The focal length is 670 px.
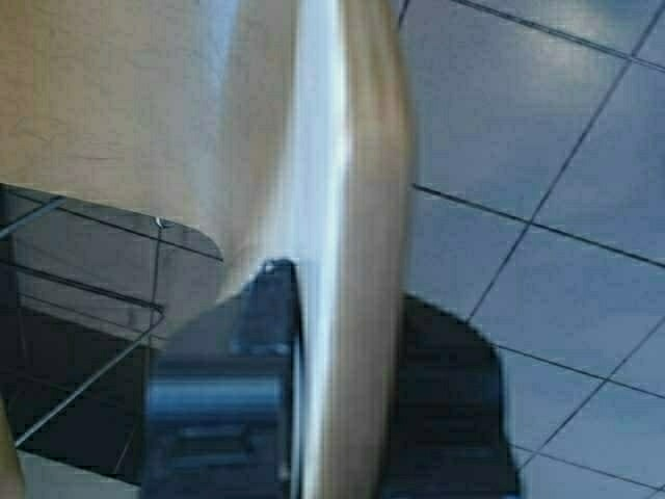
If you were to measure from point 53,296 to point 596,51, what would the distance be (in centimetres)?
99.7

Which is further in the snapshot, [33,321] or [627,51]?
[33,321]

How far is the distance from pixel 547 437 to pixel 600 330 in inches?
13.90

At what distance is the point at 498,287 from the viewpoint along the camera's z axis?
112.9cm

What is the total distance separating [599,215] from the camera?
1.009 metres

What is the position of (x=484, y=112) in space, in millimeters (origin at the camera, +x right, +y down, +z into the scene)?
(166, -165, 914)

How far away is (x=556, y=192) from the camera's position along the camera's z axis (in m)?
0.990

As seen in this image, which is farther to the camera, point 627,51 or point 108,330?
point 108,330

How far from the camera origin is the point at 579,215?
3.322 feet

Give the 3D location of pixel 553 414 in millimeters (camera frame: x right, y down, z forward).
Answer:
(381, 360, 1343)

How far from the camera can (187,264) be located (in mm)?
1138

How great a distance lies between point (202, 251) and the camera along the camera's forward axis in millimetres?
1115

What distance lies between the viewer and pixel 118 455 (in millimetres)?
1427

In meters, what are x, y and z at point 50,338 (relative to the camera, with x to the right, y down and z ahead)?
(-0.605, 0.203, 1.307)

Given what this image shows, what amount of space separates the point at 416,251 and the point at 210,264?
0.345m

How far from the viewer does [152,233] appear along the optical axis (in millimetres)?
1110

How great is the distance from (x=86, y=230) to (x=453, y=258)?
1.974 ft

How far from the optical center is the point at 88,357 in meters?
1.333

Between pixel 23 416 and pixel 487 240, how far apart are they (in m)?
1.011

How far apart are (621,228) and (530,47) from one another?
1.116ft

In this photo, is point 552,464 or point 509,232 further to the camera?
point 552,464
